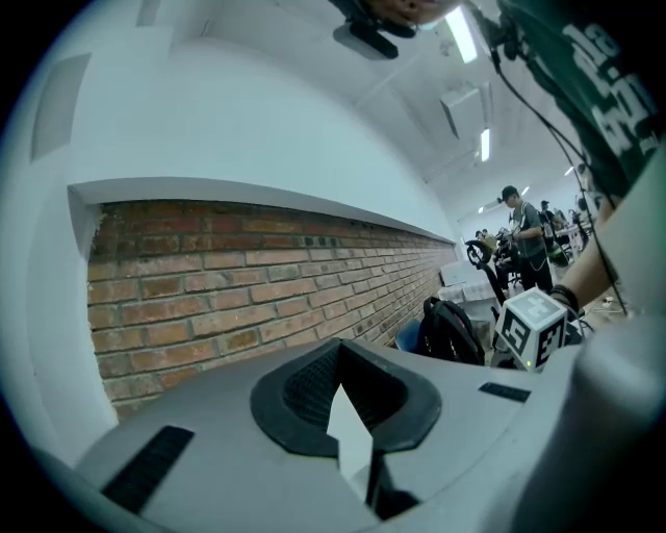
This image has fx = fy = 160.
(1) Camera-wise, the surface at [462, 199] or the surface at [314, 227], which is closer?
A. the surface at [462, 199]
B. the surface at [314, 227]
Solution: B. the surface at [314, 227]
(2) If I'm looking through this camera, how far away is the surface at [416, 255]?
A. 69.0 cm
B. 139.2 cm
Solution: B. 139.2 cm
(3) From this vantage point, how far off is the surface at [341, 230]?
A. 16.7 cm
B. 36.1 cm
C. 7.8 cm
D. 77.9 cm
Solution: D. 77.9 cm
